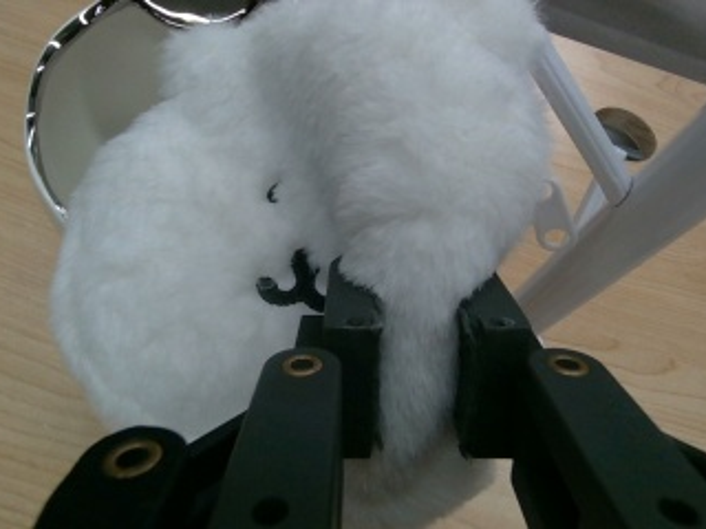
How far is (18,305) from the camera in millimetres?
229

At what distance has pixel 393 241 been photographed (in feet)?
0.280

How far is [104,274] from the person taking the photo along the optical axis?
0.340ft

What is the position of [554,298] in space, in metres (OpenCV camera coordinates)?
(0.071, 0.012, 0.165)

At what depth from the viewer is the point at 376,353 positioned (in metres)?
0.077

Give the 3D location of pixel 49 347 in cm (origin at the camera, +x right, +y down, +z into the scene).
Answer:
(-13.9, 3.8, 22.2)

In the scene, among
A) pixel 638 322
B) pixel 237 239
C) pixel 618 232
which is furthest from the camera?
pixel 638 322

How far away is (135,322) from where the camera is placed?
0.324 feet

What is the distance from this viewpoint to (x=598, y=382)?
0.215 feet

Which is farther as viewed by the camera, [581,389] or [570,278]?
[570,278]

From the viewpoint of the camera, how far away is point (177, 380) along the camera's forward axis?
96 mm

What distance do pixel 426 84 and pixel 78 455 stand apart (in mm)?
207

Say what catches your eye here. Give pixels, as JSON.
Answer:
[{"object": "white fluffy toy", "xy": [343, 186]}]

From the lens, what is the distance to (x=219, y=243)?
4.15 inches

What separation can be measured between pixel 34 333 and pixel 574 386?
0.783ft

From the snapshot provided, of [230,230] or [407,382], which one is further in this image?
[230,230]

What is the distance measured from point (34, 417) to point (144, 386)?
0.153 metres

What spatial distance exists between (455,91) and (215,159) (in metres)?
0.059
